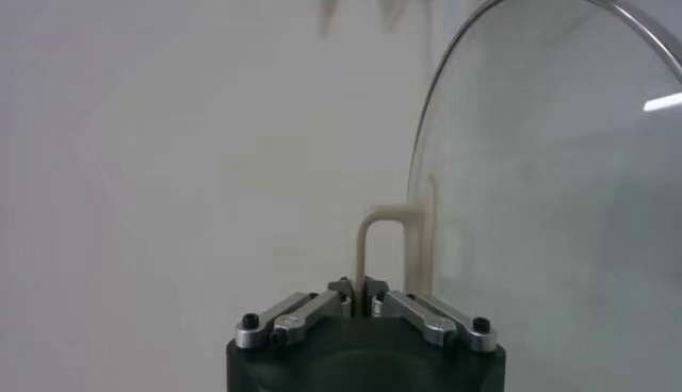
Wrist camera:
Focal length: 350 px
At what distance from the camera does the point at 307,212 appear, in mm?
I'd say 538 mm.
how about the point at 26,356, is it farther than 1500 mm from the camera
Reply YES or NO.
NO.
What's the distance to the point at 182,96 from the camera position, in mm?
Its depth is about 537 mm.
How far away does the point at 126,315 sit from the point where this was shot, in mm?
587 mm.
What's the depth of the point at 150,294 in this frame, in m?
I'd estimate 0.578 m.
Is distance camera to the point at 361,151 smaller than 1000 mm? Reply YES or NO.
YES.
